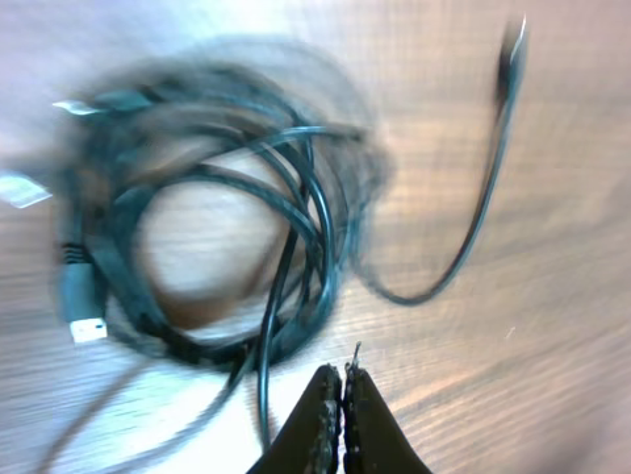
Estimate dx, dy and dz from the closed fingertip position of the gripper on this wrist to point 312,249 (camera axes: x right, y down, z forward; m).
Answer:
(-0.008, -0.028, 0.104)

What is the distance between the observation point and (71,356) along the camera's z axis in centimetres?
18.1

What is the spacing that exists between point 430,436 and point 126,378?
0.590 feet

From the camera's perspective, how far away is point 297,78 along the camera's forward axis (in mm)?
179

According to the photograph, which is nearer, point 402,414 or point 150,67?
point 150,67

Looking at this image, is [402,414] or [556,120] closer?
[556,120]

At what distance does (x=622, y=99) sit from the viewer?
23.9 cm

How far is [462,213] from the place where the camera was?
0.734ft

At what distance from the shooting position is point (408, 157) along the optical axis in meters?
0.205

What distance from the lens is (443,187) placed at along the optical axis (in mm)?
216

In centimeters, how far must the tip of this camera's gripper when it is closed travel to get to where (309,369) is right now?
12.9

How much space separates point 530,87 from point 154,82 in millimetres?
182

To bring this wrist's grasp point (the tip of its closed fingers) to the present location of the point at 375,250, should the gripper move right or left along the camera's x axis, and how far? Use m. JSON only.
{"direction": "right", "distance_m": 0.024}

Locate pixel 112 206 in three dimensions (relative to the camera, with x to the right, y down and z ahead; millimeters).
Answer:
(-78, -12, 171)

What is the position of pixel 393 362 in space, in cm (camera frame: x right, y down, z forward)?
(4.4, 7.0, 23.5)

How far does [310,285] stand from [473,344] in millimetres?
116

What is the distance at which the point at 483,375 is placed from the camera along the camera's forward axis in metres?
0.261

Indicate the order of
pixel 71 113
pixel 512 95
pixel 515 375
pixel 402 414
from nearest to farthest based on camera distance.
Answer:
1. pixel 71 113
2. pixel 512 95
3. pixel 402 414
4. pixel 515 375

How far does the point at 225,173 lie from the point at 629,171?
0.249 meters

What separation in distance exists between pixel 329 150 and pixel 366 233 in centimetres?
4.5

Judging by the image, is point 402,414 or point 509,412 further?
point 509,412

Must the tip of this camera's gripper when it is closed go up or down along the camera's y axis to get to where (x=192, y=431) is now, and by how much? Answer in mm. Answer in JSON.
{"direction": "down", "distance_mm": 59}

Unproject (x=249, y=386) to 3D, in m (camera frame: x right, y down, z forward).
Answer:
(-0.032, 0.073, 0.211)

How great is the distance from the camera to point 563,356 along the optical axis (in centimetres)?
28.2

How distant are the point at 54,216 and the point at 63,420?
0.290 ft

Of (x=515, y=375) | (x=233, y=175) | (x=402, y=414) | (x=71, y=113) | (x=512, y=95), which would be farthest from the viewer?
(x=515, y=375)

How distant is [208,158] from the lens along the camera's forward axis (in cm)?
17.7
